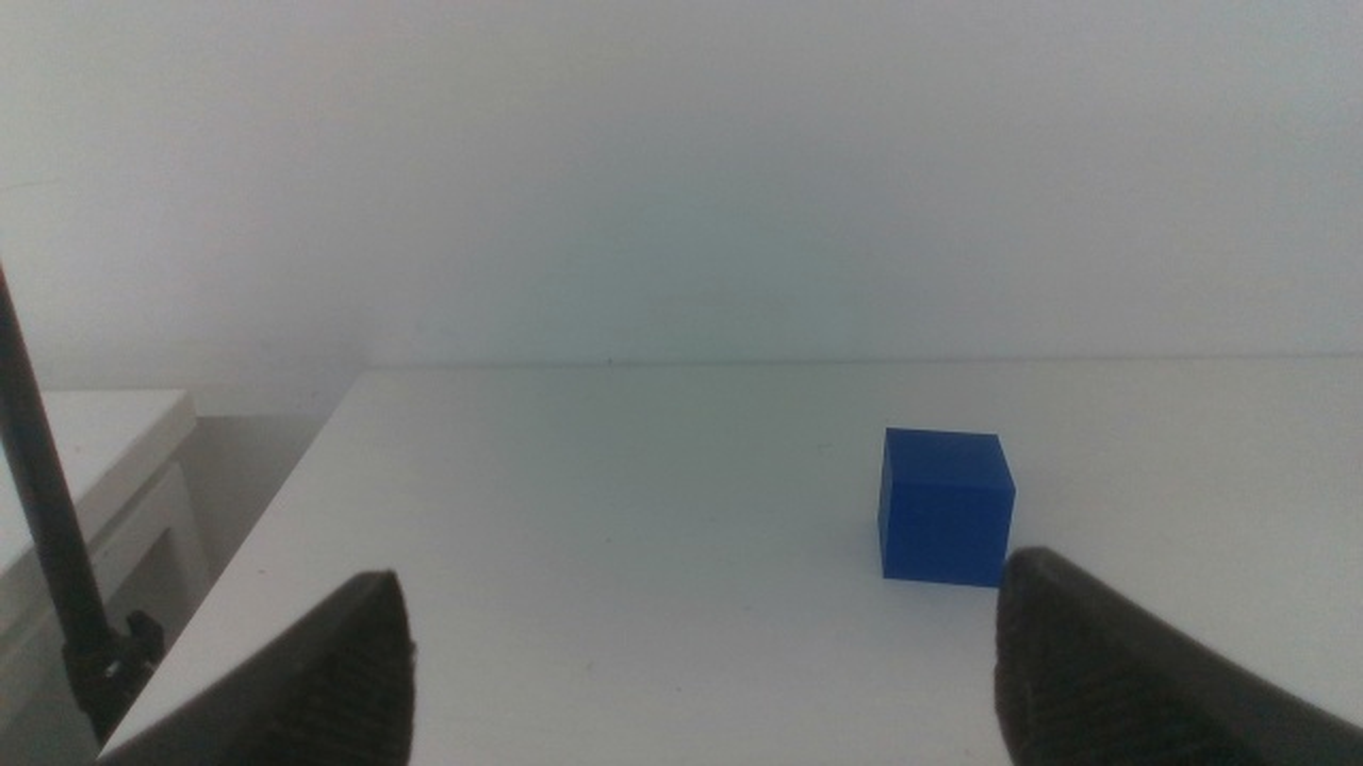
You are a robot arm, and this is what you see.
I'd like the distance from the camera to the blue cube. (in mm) 410 mm
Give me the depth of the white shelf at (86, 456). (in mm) 541 mm
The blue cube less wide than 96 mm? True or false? true
